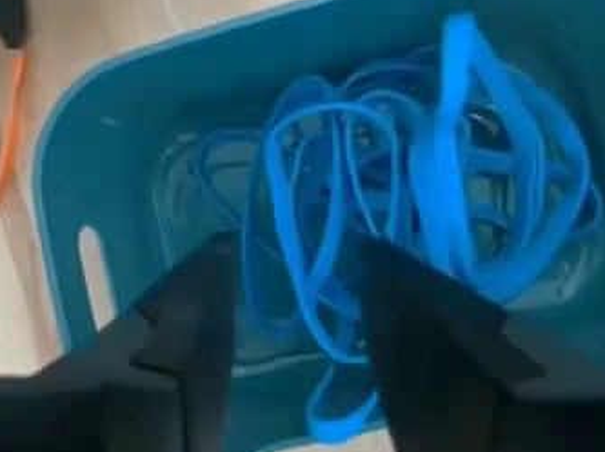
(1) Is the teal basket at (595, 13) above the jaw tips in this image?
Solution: Yes.
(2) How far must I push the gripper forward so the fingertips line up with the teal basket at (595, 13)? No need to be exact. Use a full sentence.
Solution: The remaining forward travel before the fingers are even with the teal basket at (595, 13) is 5 centimetres.
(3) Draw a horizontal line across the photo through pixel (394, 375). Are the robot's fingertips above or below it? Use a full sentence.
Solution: In the photo, the robot's fingertips are above pixel (394, 375).
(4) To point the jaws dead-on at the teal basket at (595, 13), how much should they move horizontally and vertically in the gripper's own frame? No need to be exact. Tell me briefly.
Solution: You'd move 8 centimetres to the right and 4 centimetres up.
